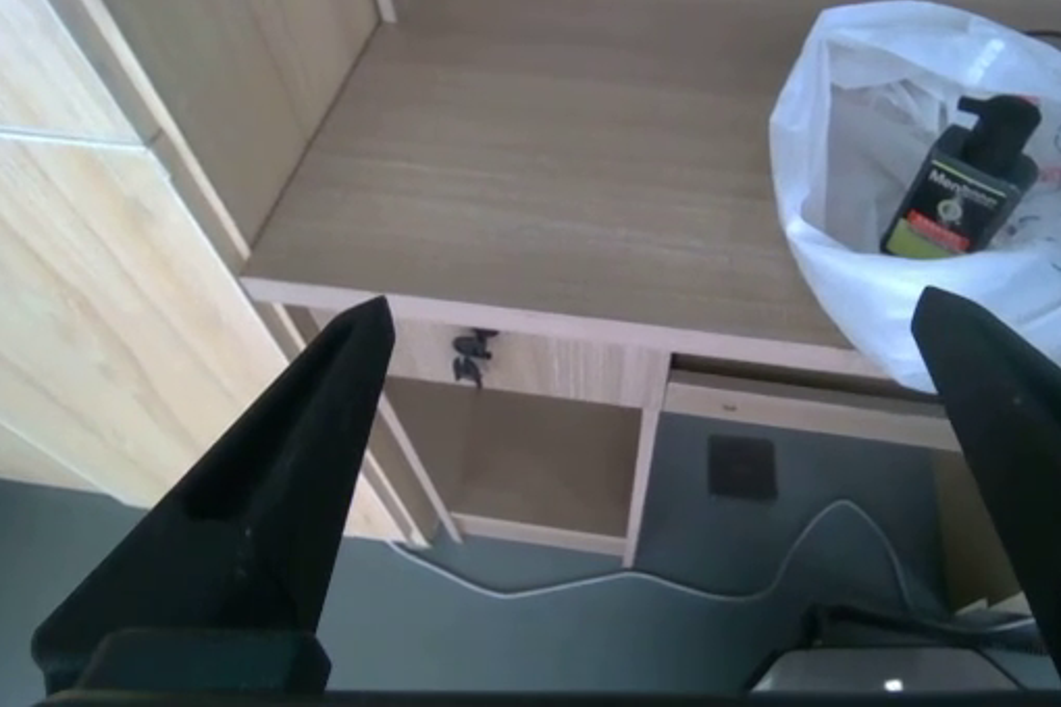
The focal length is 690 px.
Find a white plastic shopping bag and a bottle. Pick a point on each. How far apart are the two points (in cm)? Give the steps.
White plastic shopping bag: pixel (899, 55), depth ≈ 50.1 cm
Bottle: pixel (976, 175), depth ≈ 42.6 cm
Offset in the image plane ≈ 10.9 cm
Depth offset = 50.1 - 42.6 = 7.5 cm
Distance = √(offset in the image plane² + depth offset²) = √(10.9² + 7.5²) = 13.2 cm
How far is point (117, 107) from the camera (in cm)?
38.2
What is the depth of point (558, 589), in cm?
107.2
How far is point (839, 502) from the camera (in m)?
1.138
